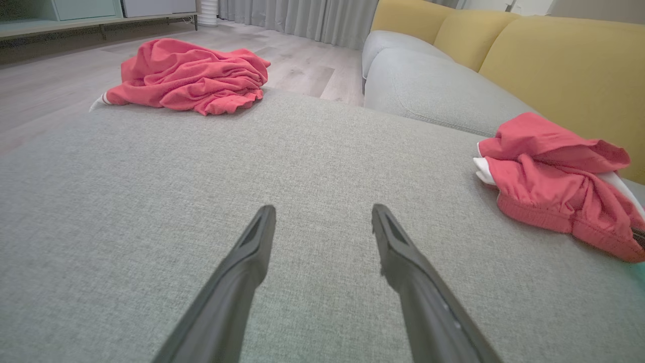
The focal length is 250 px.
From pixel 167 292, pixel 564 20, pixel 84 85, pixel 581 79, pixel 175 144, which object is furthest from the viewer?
pixel 84 85

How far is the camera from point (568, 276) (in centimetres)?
19.0

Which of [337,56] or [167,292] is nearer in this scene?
[167,292]

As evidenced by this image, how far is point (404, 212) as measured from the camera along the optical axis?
21.3 centimetres

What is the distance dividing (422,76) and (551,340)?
2.733ft

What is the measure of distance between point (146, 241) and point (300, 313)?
110mm

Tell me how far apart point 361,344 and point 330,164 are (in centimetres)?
15.9

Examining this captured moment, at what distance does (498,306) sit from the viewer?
0.163 m

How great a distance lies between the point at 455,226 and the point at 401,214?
0.047 metres

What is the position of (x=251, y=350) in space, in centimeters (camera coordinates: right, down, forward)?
(-3.7, 8.3, 12.8)

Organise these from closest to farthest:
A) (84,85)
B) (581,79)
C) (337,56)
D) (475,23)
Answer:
(581,79) → (84,85) → (475,23) → (337,56)

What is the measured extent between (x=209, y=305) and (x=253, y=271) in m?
0.019

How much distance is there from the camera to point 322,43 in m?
3.170

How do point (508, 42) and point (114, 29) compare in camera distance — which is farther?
point (114, 29)

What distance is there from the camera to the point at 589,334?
6.25 inches

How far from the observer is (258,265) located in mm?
81

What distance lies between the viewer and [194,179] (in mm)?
203

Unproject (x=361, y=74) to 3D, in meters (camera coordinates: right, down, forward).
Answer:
(0.348, -1.073, 2.222)

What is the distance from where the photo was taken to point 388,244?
0.083m

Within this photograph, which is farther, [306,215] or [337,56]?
[337,56]

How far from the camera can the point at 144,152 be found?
22.3 centimetres

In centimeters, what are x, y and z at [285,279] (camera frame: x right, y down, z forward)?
(-2.4, 5.5, 15.5)

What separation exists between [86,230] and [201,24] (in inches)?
132.68
